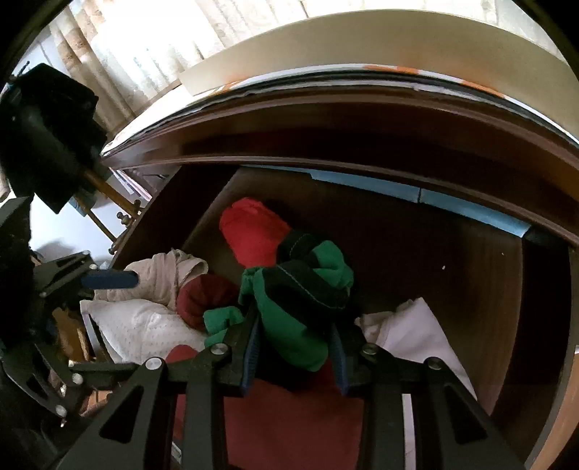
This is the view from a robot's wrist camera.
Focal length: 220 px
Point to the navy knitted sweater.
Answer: No navy knitted sweater in view.
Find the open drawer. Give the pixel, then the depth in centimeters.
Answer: column 470, row 289, 14.2cm
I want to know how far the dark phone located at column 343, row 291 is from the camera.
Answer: Not found.
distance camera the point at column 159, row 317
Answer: About 16.4cm.
